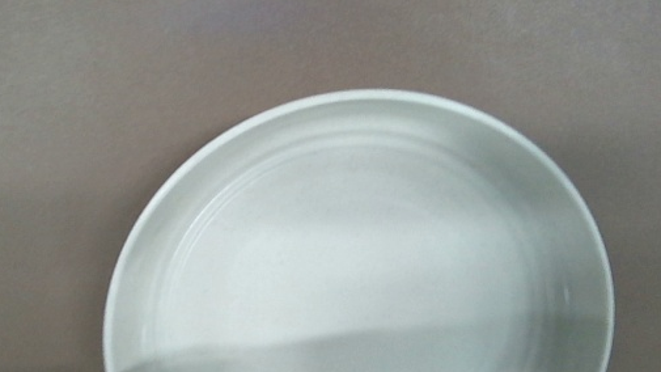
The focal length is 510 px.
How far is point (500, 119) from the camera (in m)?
0.20
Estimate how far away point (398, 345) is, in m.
0.22
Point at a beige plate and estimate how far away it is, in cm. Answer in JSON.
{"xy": [392, 278], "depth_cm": 21.1}
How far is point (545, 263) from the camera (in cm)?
20.3
